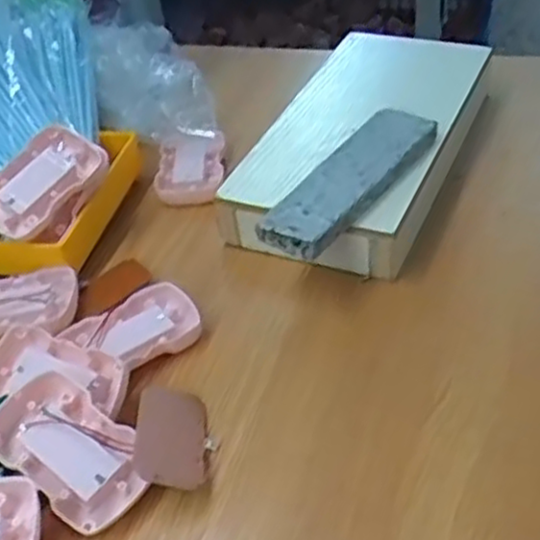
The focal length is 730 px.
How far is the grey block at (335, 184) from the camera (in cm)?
49.5
